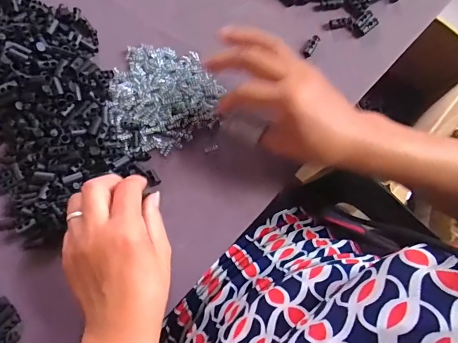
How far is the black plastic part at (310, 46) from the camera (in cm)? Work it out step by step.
Edges: (317, 35), (303, 57)
Real span ≈ 2.8 cm
Span in the image = √((317 - 303)² + (57 - 35)²) = 26 px
Focal length ≈ 370 px
Distance from the camera = focal length × real span / span in the image = 370 × 2.8 / 26 = 39.8 cm
